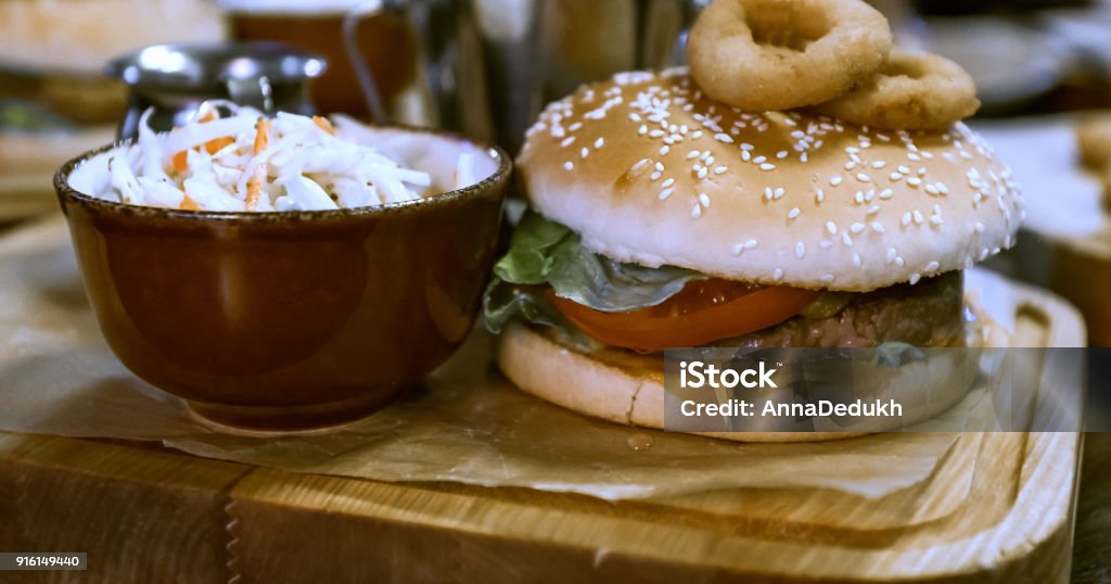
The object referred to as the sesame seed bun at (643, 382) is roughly 10.8 cm long.
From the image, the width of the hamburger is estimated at 12.0 cm.
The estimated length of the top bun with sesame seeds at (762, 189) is 11.4 cm.
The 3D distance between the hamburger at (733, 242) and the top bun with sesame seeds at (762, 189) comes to 1.5 cm.
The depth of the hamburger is 32.1 cm.
